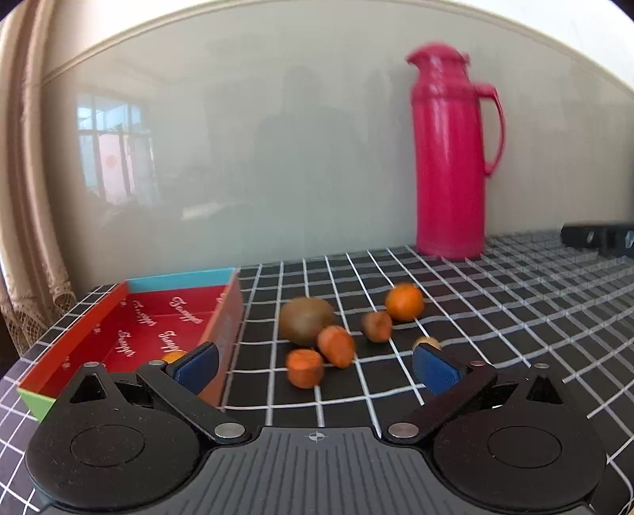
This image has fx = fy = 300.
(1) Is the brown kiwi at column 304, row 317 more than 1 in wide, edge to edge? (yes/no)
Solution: yes
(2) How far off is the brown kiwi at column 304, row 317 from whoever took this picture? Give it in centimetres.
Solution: Depth: 27.1 cm.
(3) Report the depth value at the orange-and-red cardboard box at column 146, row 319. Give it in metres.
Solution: Estimated at 0.355 m.
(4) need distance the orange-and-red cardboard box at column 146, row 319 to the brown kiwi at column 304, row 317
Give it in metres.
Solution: Roughly 0.239 m.
